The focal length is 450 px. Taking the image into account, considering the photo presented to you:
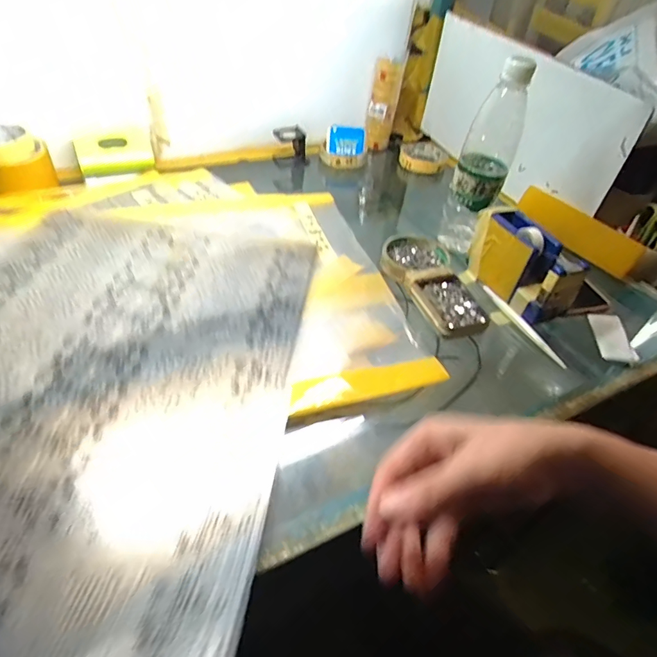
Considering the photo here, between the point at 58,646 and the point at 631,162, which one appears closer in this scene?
the point at 58,646

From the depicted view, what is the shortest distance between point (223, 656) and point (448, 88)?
92.2 centimetres

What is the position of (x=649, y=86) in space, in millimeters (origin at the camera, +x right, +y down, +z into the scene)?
(422, -318, 590)

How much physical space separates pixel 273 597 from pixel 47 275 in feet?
1.338

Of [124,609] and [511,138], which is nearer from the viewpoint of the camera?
[124,609]

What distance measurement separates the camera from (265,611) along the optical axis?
435 millimetres

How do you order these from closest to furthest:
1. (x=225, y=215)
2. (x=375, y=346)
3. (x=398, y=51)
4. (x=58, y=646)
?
(x=58, y=646) → (x=375, y=346) → (x=225, y=215) → (x=398, y=51)

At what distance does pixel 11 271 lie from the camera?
1.571 feet

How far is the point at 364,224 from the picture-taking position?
100.3 centimetres

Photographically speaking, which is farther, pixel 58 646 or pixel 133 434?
pixel 133 434

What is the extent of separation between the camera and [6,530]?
29.4cm

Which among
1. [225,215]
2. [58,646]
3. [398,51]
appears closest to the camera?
[58,646]

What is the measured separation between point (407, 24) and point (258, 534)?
0.857 metres

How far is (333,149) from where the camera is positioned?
2.600 ft

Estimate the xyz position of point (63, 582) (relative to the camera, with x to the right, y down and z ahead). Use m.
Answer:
(-0.160, 0.154, 0.271)

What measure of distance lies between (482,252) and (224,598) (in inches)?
18.10

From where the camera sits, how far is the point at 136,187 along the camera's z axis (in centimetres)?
64.1

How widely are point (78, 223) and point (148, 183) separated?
13.1 cm

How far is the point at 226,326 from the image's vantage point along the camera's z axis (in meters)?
0.444

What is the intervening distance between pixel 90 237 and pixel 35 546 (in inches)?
14.59

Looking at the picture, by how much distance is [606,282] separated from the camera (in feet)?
2.069

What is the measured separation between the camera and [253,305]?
473 millimetres

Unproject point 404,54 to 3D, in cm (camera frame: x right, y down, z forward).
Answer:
(13.6, -49.0, 80.2)
